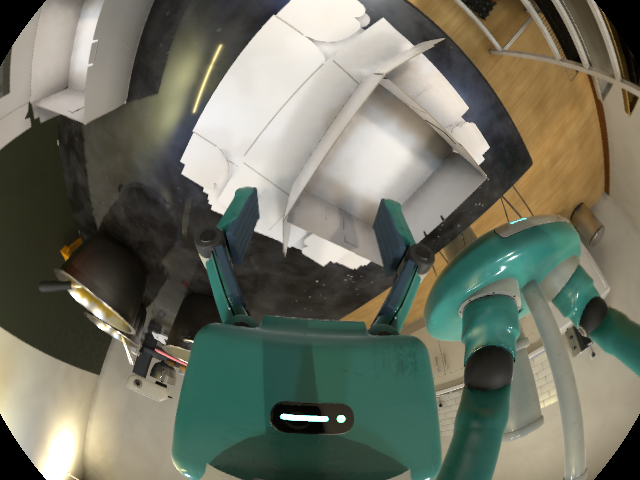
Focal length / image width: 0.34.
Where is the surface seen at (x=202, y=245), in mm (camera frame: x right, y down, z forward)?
(-53, 2, 90)

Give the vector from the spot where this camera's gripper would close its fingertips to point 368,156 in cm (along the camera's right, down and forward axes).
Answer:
(5.2, -7.0, 7.8)

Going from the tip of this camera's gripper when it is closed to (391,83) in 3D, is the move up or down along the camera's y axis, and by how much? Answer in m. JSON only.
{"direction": "up", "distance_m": 0.086}

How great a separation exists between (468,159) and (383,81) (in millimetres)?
103

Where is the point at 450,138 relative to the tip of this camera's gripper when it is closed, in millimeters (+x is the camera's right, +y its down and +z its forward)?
(105, -64, 4)

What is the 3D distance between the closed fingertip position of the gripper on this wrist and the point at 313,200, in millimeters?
108

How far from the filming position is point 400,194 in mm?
243

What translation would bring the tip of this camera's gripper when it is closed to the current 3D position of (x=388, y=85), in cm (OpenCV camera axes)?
(5.3, -10.0, -0.4)

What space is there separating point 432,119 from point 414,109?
40mm

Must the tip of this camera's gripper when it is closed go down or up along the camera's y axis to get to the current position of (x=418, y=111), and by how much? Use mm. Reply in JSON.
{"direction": "up", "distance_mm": 93}

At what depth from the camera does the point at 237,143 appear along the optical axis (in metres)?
0.204

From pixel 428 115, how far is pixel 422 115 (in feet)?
0.115

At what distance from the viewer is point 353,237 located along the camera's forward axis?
23.4 cm

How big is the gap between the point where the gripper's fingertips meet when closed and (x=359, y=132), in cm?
11.5

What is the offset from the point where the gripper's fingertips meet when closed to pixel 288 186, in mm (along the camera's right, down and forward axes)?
(-34, -44, 107)

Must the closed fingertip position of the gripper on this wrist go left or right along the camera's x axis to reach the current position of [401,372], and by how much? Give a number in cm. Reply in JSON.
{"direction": "right", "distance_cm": 2.3}

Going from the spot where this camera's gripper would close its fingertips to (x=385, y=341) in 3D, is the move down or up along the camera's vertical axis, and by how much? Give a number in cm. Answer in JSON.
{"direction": "down", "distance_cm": 4.5}

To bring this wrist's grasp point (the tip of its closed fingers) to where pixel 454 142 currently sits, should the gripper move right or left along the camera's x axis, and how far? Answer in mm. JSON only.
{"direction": "right", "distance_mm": 110}

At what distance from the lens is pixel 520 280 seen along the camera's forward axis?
0.344m

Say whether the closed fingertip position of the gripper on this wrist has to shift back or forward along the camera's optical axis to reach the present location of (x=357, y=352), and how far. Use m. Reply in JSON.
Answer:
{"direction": "back", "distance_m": 0.084}
